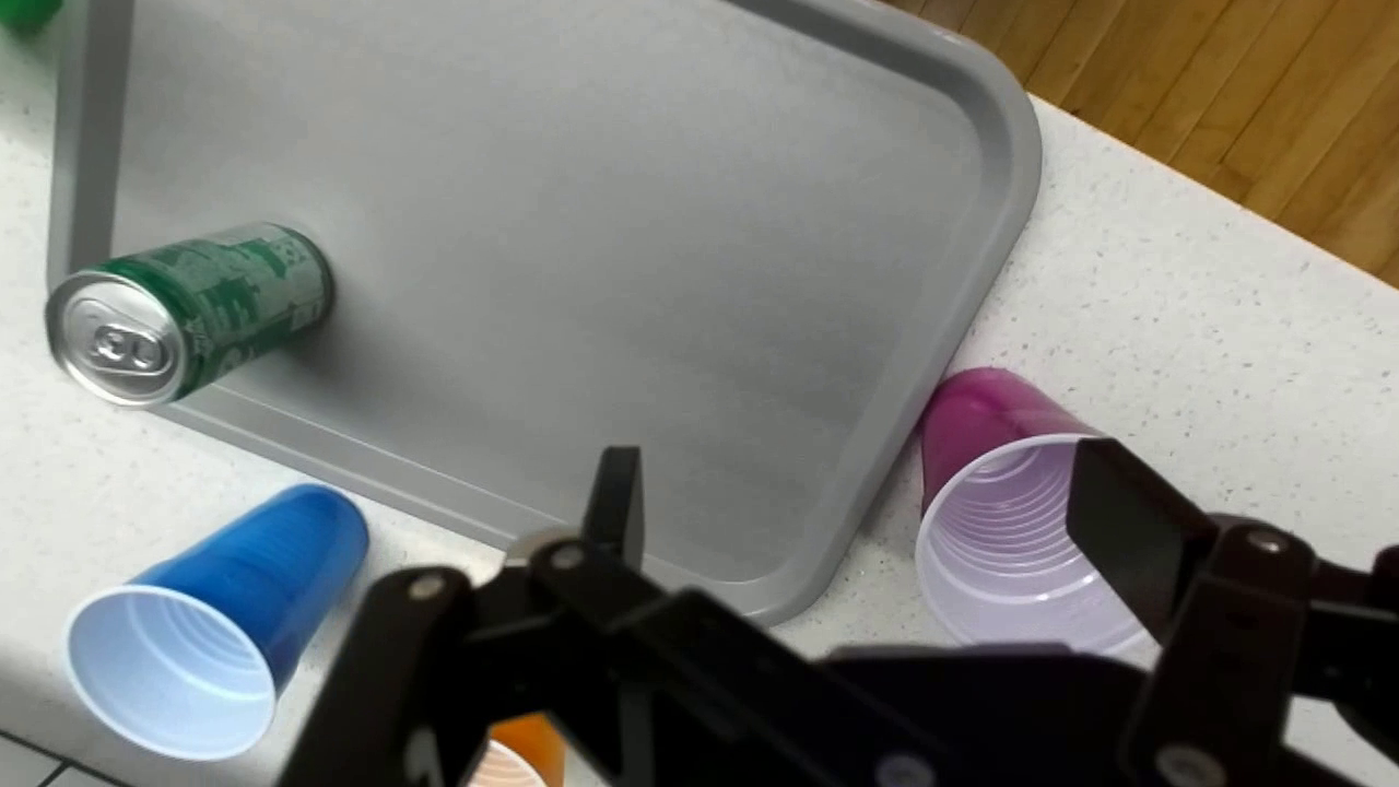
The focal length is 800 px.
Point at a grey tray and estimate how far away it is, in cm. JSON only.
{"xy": [662, 209], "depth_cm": 35.9}
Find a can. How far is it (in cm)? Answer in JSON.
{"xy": [172, 313], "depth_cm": 28.9}
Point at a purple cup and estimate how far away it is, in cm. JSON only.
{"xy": [1012, 583], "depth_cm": 32.7}
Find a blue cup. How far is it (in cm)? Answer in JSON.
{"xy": [187, 641], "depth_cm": 38.7}
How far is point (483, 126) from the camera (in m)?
0.355
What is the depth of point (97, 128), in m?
0.367
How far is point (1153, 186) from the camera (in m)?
0.336
